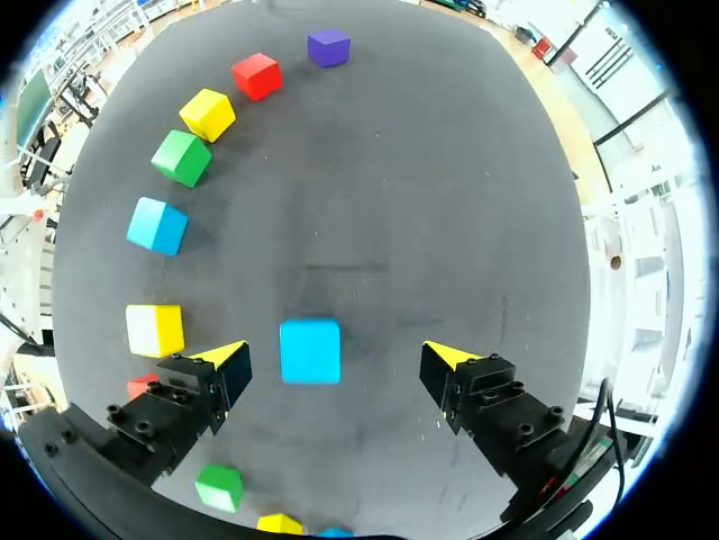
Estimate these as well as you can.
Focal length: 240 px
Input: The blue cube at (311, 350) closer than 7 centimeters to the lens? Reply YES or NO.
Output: NO
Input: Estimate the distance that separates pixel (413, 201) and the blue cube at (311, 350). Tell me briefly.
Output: The vector from pixel (413, 201) to the blue cube at (311, 350) has a length of 11.5 centimeters.
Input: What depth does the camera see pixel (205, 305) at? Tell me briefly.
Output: Pixel (205, 305) is at a depth of 13.6 centimeters.
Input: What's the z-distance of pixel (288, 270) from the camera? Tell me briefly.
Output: From the lens, pixel (288, 270) is about 14.3 centimeters away.
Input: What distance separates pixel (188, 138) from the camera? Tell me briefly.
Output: The camera is separated from pixel (188, 138) by 12.1 centimeters.
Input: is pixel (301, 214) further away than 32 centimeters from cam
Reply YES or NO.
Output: NO
